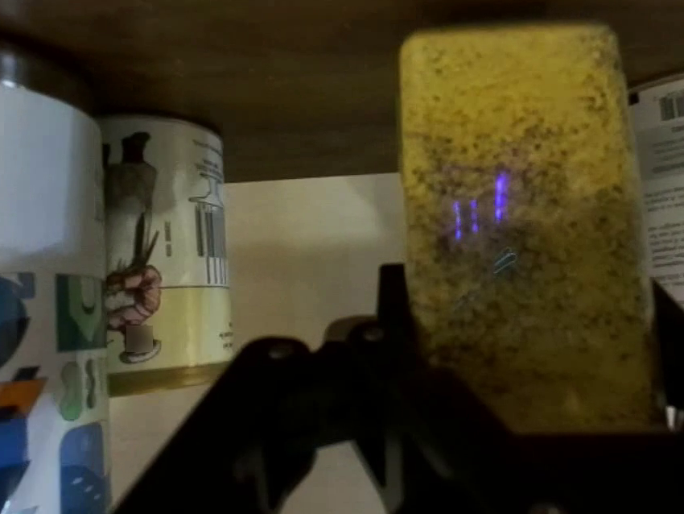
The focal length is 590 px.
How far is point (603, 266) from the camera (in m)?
0.129
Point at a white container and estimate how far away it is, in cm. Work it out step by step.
Position in the image: (168, 294)
Endpoints: (158, 117), (172, 386)
Span in pixels = sqrt((172 - 158)^2 + (386 - 117)^2) = 269 px
Physical span: about 9.7 cm
Depth = focal length * physical span / span in pixels = 590 * 9.7 / 269 = 21.3 cm
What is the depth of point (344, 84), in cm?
21.2
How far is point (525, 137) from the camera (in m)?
0.135
